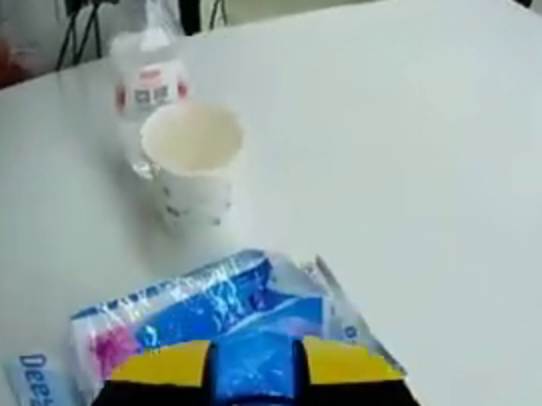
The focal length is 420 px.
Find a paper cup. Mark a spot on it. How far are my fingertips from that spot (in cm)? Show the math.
Where the fingertips would meet: at (278, 324), depth ≈ 12.8 cm
Paper cup: at (191, 143), depth ≈ 28.9 cm
Ahead = object depth − fingertip depth = 28.9 − 12.8 = 16.1 cm
Right of the fingertips ≈ -4.7 cm
Down from the fingertips ≈ -6.1 cm
Total distance = √(ahead² + right² + down²) = √(16.1² + (-4.7)² + (-6.1)²) = 17.8 cm
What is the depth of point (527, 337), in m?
0.240
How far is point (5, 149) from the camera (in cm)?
37.5
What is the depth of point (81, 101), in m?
0.437
